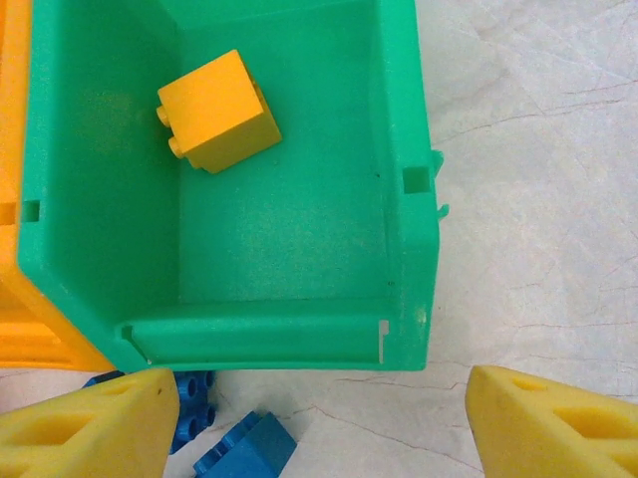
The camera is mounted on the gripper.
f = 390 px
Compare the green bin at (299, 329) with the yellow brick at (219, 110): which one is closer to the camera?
the green bin
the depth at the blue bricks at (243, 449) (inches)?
5.7 in
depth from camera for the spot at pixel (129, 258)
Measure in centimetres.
15.0 cm
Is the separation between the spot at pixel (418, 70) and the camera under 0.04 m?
no
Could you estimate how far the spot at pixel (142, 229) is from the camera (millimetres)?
159 mm
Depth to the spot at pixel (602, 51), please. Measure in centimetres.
16.7 cm
